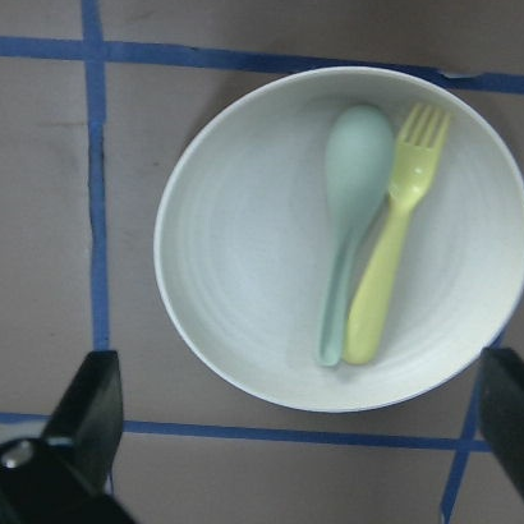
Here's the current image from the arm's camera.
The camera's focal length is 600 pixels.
What is the lateral distance, with direction, from the gripper tips to the fork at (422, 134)?
a: left by 7.0 cm
b: right by 7.0 cm
b
Robot, how far forward along the approach axis is the fork from your fingertips?
a: 10.5 cm
b: 6.9 cm
c: 16.0 cm
c
